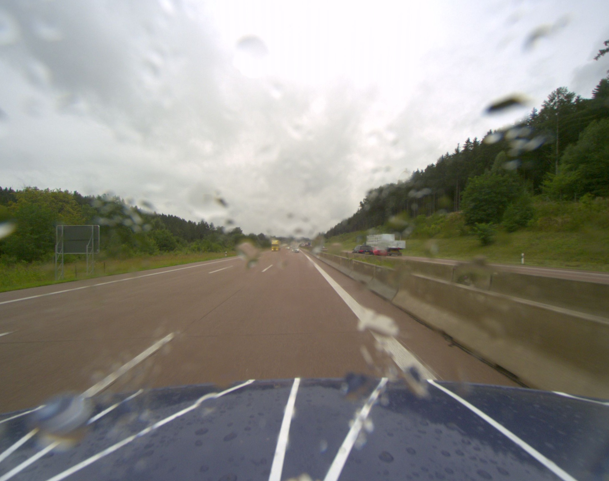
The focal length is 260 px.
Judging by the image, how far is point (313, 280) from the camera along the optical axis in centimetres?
1202

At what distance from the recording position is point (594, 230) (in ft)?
91.7

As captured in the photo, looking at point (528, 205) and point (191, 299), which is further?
point (528, 205)

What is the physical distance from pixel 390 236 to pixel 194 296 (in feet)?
129

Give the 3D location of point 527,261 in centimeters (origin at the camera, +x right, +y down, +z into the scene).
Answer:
(2358, 228, 2803)

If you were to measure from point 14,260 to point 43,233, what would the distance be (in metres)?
4.98

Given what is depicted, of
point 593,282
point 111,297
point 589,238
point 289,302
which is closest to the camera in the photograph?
point 289,302

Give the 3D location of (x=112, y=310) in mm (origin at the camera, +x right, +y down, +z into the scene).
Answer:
(-5535, 2033, 7242)

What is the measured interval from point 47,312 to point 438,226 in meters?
71.8

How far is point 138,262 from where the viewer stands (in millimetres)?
30870

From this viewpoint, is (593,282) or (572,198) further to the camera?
(572,198)

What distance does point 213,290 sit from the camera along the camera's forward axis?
10.2m

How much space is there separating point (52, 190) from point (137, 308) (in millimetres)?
48478

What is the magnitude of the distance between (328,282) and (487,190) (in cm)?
4668

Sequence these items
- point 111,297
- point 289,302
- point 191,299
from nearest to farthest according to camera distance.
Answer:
point 289,302, point 191,299, point 111,297

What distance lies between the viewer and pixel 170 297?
9.06m

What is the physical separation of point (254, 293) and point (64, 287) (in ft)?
34.6

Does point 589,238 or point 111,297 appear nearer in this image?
point 111,297

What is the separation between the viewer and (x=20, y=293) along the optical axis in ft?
35.5

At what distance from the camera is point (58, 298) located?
941 centimetres

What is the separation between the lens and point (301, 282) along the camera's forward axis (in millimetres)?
11625

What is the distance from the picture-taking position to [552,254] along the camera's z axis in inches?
1067

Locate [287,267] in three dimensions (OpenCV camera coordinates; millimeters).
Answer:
(-1347, 2126, 20136)
